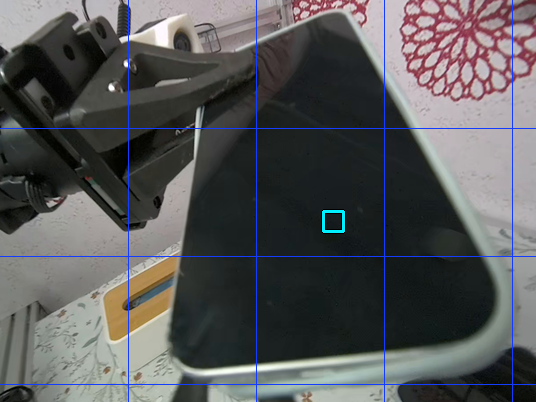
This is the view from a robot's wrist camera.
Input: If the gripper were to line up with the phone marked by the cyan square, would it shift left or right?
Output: Should be right.
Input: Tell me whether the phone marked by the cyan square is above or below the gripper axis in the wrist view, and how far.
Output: Move 51 millimetres up.
